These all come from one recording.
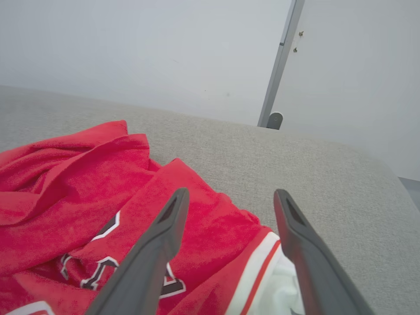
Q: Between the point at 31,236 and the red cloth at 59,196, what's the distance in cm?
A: The point at 31,236 and the red cloth at 59,196 sit about 3.3 centimeters from each other.
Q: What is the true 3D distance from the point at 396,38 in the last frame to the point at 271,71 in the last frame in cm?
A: As the crow flies, the point at 396,38 in the last frame to the point at 271,71 in the last frame is 30.3 centimeters.
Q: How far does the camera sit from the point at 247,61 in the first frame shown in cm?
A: From the look of it, the point at 247,61 in the first frame shown is 53.0 centimeters from the camera.
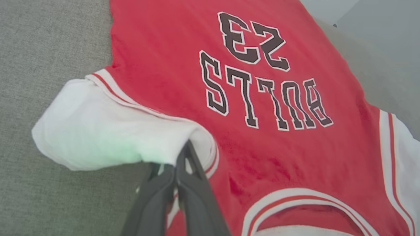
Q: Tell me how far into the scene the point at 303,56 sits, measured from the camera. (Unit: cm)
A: From the lens, the point at 303,56 is about 30.5 centimeters away.
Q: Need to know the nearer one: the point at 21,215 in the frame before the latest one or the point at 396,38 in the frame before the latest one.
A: In the depth comparison of the point at 21,215 in the frame before the latest one and the point at 396,38 in the frame before the latest one, the closer one is the point at 21,215 in the frame before the latest one.
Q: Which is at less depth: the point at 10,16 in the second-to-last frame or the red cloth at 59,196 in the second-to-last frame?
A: Looking at the point at 10,16 in the second-to-last frame and the red cloth at 59,196 in the second-to-last frame, the camera sits closer to the red cloth at 59,196 in the second-to-last frame.
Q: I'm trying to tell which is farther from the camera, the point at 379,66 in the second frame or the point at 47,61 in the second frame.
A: Of the point at 379,66 in the second frame and the point at 47,61 in the second frame, the camera is farther from the point at 379,66 in the second frame.
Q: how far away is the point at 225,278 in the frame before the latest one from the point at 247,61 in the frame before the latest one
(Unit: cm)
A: distance from the point at 247,61 in the frame before the latest one to the point at 225,278 in the frame before the latest one is roughly 51.0 centimeters
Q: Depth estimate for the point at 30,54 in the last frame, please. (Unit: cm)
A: From the lens, the point at 30,54 in the last frame is about 16.2 centimeters away.
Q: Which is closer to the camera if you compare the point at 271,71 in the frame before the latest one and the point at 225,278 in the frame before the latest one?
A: Of the point at 271,71 in the frame before the latest one and the point at 225,278 in the frame before the latest one, the camera is closer to the point at 225,278 in the frame before the latest one.
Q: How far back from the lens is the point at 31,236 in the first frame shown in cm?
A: The camera's distance to the point at 31,236 in the first frame shown comes out to 16.5 centimeters.
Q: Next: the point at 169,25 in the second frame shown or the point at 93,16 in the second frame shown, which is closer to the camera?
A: The nearer to the camera, of the point at 169,25 in the second frame shown and the point at 93,16 in the second frame shown, is the point at 93,16 in the second frame shown.
